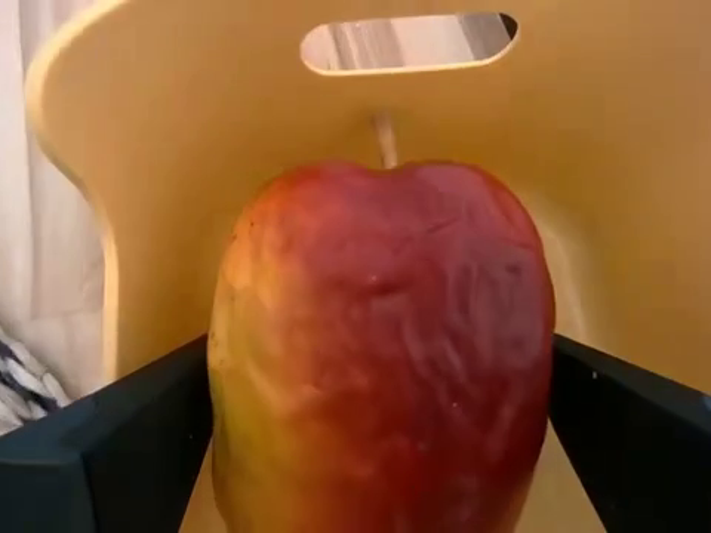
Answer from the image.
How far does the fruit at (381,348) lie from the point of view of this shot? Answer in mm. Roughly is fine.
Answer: about 75 millimeters
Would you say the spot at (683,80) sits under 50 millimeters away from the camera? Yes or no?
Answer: no
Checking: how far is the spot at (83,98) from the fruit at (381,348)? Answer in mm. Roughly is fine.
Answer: about 65 millimeters
